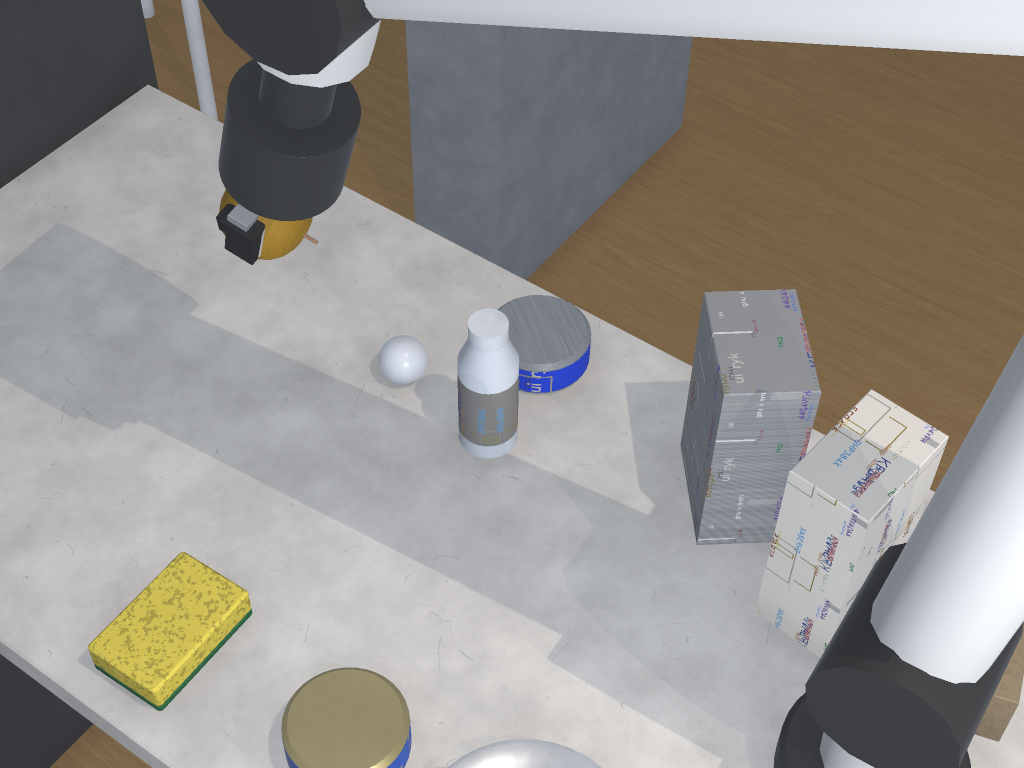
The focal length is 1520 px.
### Camera-to-box seen at (846, 515) range? (in m)
0.965 metres

### Camera distance of the spot at (845, 216)? (in m)
2.624 metres

### I'm trying to figure out if the sponge seen at (170, 630) or the can seen at (548, 342) is closer to the camera. Which?
the sponge

### Report the point-to-point distance between the sponge seen at (170, 630) and the spot at (572, 290). (in m)
1.516 metres

### Need to know the nearer one: the spot at (718, 507) or the spot at (914, 583).
the spot at (914, 583)

### Looking at this photo, what's the depth of the bottle seen at (488, 386)? (in m)
1.131 metres

